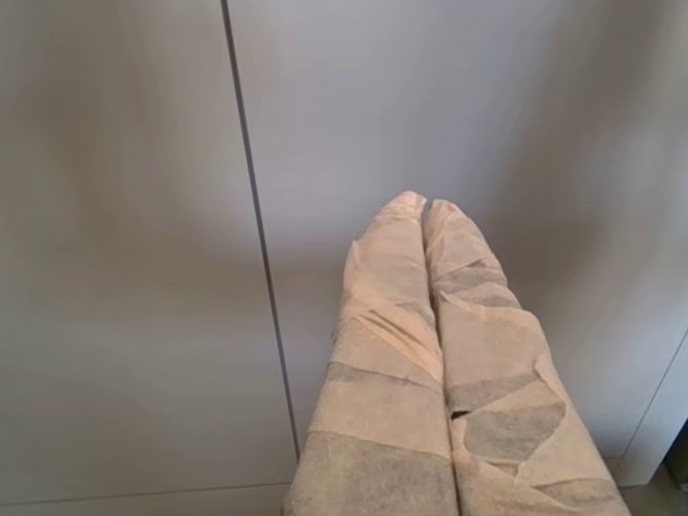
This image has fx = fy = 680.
1. What's the distance from my viewpoint to the spot at pixel 199,370? (Unit: cm)
70.5
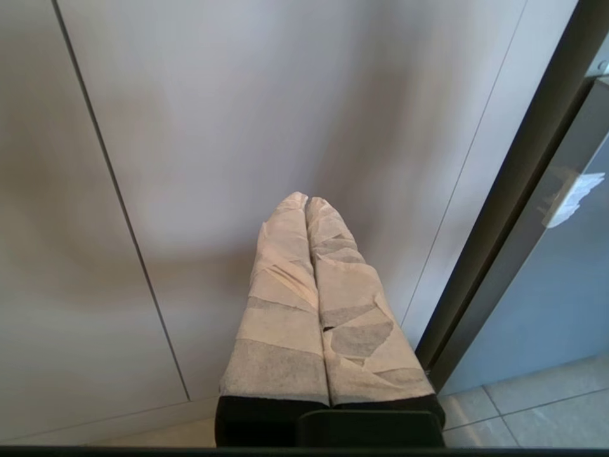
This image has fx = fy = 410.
2. What's the distance from my viewpoint to the spot at pixel 229,300? (Unit: cm)
64.9
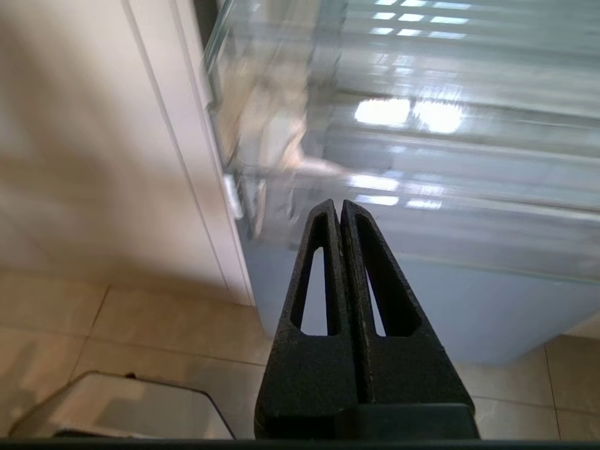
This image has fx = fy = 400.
3. What's the distance from my viewpoint to the spot at pixel 445,227? (Unit: cm)
51.3
